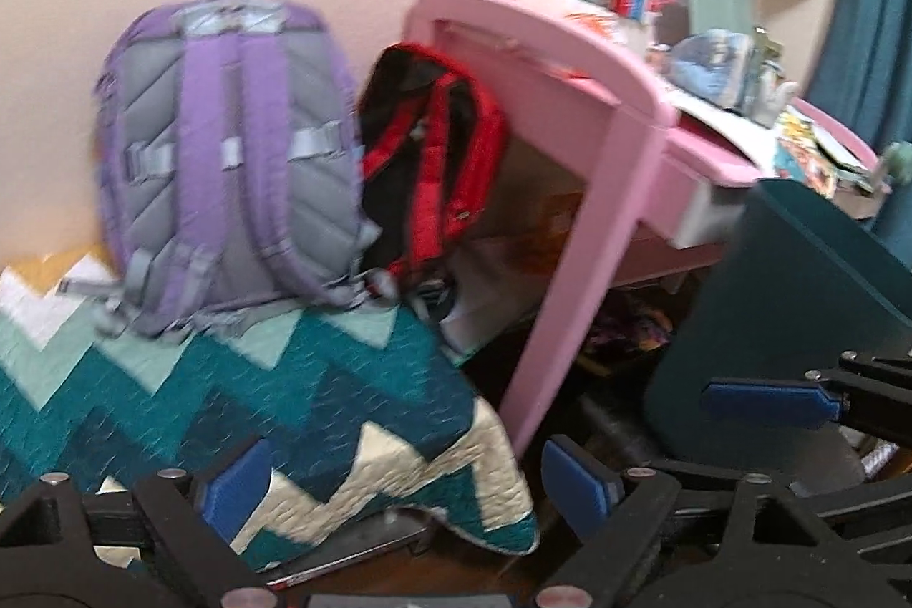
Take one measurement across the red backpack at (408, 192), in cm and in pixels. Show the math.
Physical size ≈ 28.8 cm
Edge pixels: (383, 268), (454, 61)
Apparent size = √((454 - 383)² + (268 - 61)²) = 219 px
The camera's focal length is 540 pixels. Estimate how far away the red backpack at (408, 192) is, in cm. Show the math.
Depth = focal length · physical size / apparent size = 540 · 28.8 / 219 = 71.0 cm
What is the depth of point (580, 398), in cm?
58.0
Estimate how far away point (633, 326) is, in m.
0.891
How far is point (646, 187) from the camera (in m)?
0.480
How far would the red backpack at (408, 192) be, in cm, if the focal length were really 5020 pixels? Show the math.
Depth = focal length · physical size / apparent size = 5020 · 28.8 / 219 = 660.2 cm
